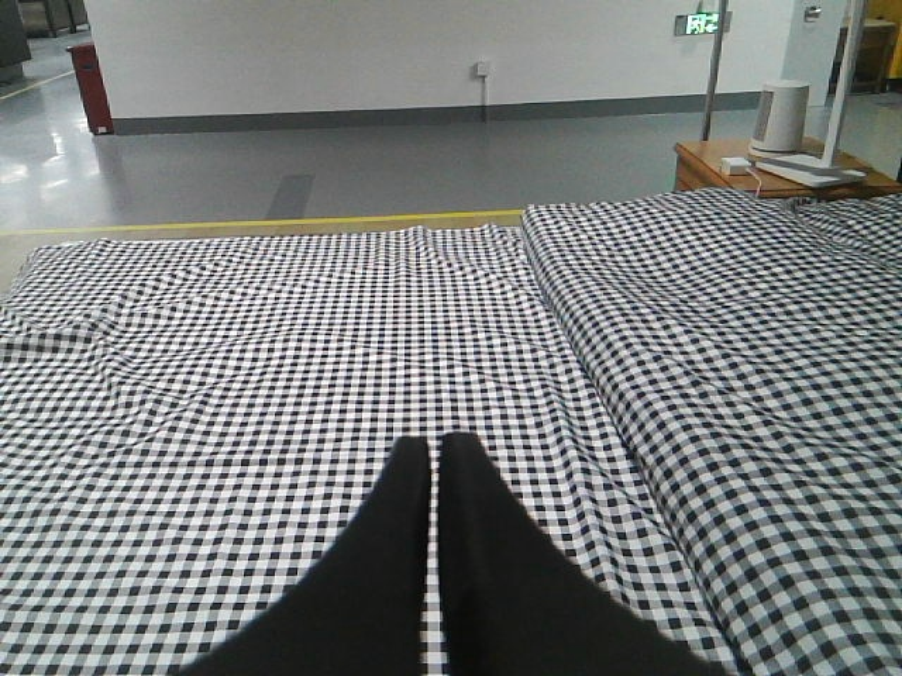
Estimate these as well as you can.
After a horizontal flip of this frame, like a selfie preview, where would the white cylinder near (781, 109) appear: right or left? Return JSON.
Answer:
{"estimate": "left"}
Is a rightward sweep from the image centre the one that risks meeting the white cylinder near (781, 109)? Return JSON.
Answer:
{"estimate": "yes"}
